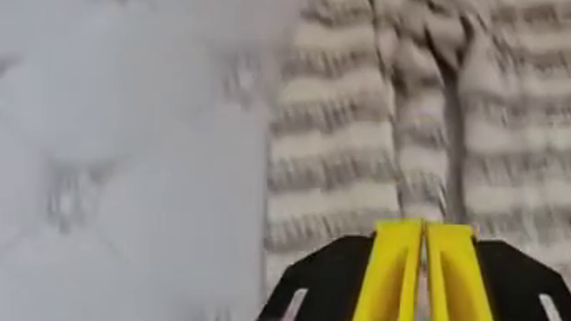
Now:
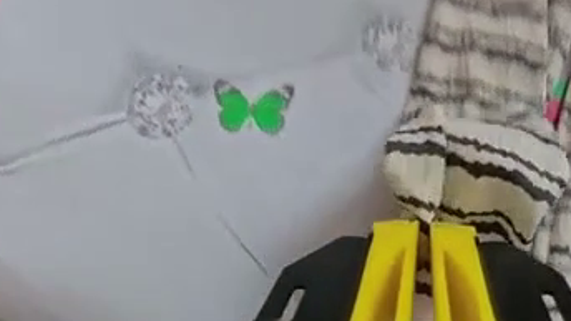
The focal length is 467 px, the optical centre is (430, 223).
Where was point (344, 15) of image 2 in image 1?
out of view
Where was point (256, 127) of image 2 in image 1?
out of view
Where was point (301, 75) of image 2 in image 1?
out of view
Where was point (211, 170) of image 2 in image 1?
out of view
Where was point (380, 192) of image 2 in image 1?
out of view
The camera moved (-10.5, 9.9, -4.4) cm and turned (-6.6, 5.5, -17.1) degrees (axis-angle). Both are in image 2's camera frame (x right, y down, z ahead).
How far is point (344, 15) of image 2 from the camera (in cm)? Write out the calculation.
Same point in image 1: out of view, so can't triangulate
Estimated depth ≈ 23.9 cm
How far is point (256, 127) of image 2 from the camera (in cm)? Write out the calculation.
Same point in image 1: out of view, so can't triangulate
Estimated depth ≈ 22.1 cm
